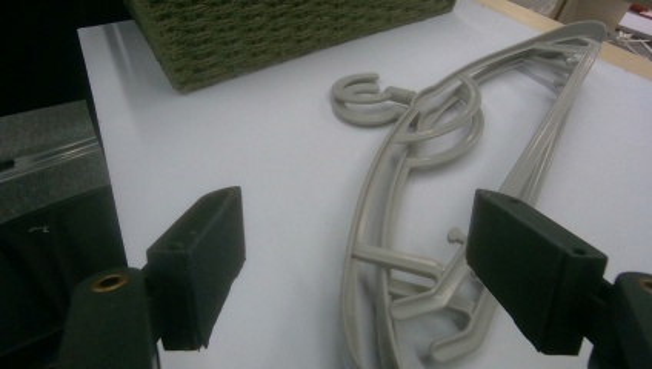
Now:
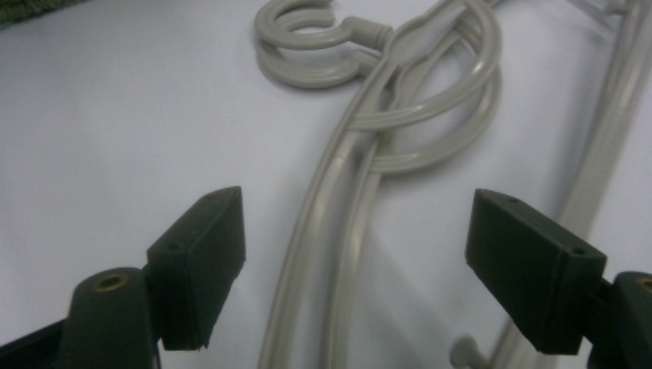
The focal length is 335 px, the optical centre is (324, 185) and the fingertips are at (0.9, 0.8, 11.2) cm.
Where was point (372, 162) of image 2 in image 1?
[404, 161]
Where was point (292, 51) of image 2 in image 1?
[354, 105]
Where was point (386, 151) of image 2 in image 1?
[413, 156]
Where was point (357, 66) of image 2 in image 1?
[394, 114]
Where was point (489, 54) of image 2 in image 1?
[474, 102]
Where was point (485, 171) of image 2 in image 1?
[475, 173]
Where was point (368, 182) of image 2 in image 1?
[401, 173]
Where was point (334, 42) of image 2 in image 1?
[380, 100]
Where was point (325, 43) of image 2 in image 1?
[374, 100]
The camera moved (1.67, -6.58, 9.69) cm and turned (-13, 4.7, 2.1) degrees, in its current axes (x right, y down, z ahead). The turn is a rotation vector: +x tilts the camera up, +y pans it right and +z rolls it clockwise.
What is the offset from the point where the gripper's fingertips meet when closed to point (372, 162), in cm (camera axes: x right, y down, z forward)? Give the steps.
Same point in image 1: (404, 161)
Lens distortion: small
Without the rotation = (404, 161) rotated by (13, -4.7, -2.1) degrees = (376, 80)
Disparity in y = 80 - 162 = -82 px
Pixels from centre = 80 - 185 = -105 px
Depth = (focal length × move down - pixels from centre × move ahead) / disparity = (335 × (-6.58) - (-105) × 9.69) / (-82) = (-2204.3 - (-1017.45)) / (-82) = -1186.85 / (-82) = 14.5 cm
Right of the camera = (x - centre x) × depth / focal length = (372 - 324) × 14.5 / 335 = 2.1 cm
Down from the camera = (y - centre y) × depth / focal length = (162 - 185) × 14.5 / 335 = -1.0 cm
Offset = (right, down, depth) - fingertips = (2.1, -1.0, 14.5) - (0.9, 0.8, 11.2) = (1.2, -1.8, 3.3) cm
Between the fingers? no
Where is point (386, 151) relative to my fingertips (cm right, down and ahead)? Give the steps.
Same point in image 1: (413, 156)
Lens distortion: small
Without the rotation = (413, 156) rotated by (13, -4.7, -2.1) degrees = (385, 75)
Disparity in y = 75 - 151 = -76 px
Pixels from centre = 75 - 185 = -110 px
Depth = (focal length × move down - pixels from centre × move ahead) / disparity = (335 × (-6.58) - (-110) × 9.69) / (-76) = (-2204.3 - (-1065.9)) / (-76) = -1138.4 / (-76) = 15.0 cm
Right of the camera = (x - centre x) × depth / focal length = (386 - 324) × 15.0 / 335 = 2.8 cm
Down from the camera = (y - centre y) × depth / focal length = (151 - 185) × 15.0 / 335 = -1.5 cm
Offset = (right, down, depth) - fingertips = (2.8, -1.5, 15.0) - (0.9, 0.8, 11.2) = (1.9, -2.3, 3.8) cm
Between the fingers? no
